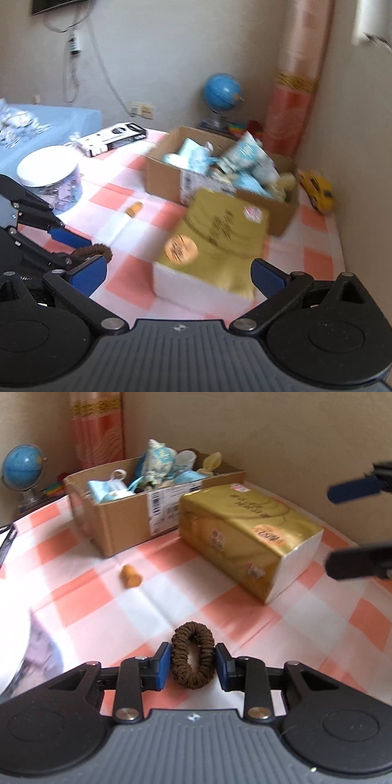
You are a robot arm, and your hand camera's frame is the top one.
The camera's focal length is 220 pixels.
<question>What is the distance between the yellow toy car located at (317,189) and the gold tissue pack located at (217,238), measured point to point, in m? Format: JSON</question>
<answer>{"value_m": 0.285}</answer>
<question>Quick one: depth of the spot at (233,90), in m? Format: JSON</question>
<answer>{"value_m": 1.006}</answer>
<question>Distance of the spot at (295,119) from the lens, in m? Format: JSON</question>
<answer>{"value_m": 0.787}</answer>
<question>Which is the more faraway one, the gold tissue pack located at (217,238) or the yellow toy car located at (317,189)? Format: JSON</question>
<answer>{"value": "yellow toy car"}</answer>
<question>Give an estimate of the distance between the white-lidded jar located at (51,177) and the spot at (253,69). Answer in m. Format: JSON</question>
<answer>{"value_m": 1.169}</answer>
<question>What's the 3D distance the spot at (233,90) to the spot at (248,235), in m? Format: JSON</question>
<answer>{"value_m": 0.961}</answer>
<question>How far is the spot at (160,235) away from the spot at (316,107), in m? Format: JSON</question>
<answer>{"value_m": 0.728}</answer>
